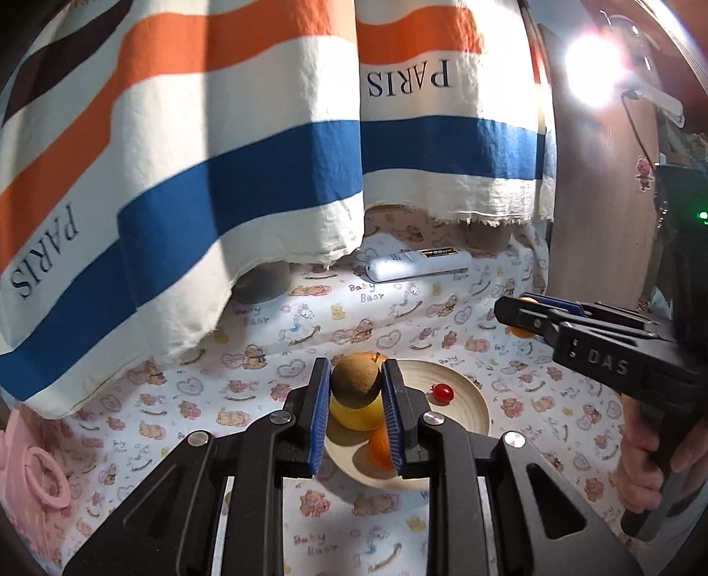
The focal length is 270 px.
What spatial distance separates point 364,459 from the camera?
0.829 ft

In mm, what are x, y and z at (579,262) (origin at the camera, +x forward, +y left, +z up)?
(335, -381, 56)

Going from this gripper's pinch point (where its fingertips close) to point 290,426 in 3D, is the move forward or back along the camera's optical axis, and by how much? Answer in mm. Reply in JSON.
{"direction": "back", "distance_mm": 60}

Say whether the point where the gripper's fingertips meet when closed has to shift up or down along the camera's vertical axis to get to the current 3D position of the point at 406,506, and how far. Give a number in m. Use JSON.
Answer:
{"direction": "down", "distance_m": 0.169}

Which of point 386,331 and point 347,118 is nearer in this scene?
point 347,118

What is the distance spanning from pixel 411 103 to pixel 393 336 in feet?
0.963

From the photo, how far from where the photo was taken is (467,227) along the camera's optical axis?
40.9 centimetres

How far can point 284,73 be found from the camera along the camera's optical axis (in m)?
0.147

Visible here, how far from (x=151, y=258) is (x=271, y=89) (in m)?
0.149

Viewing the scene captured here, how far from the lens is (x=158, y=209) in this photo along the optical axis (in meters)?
0.133

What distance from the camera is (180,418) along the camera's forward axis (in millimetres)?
286

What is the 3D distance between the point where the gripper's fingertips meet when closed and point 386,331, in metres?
0.220

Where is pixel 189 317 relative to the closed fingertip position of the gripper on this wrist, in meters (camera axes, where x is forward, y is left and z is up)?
(0.036, 0.115, 0.019)

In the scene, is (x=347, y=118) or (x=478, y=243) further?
(x=478, y=243)

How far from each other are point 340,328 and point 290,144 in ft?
0.668

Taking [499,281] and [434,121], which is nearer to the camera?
[434,121]

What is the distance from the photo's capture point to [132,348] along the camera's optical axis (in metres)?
0.193

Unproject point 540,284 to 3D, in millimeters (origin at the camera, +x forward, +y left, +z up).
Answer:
(412, -345, 20)

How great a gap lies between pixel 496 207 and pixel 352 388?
0.254 metres

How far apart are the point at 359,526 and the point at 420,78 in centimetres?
45.4

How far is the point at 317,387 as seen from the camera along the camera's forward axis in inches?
3.60

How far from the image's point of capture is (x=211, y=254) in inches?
7.31

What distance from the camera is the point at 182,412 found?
0.287m

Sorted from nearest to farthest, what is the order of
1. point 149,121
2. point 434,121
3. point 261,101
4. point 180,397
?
point 149,121, point 261,101, point 434,121, point 180,397

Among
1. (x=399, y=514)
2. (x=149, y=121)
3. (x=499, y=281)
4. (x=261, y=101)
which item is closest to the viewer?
(x=149, y=121)

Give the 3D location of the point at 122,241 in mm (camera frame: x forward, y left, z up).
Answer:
(132, 155, 37)

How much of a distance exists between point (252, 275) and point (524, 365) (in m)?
0.435
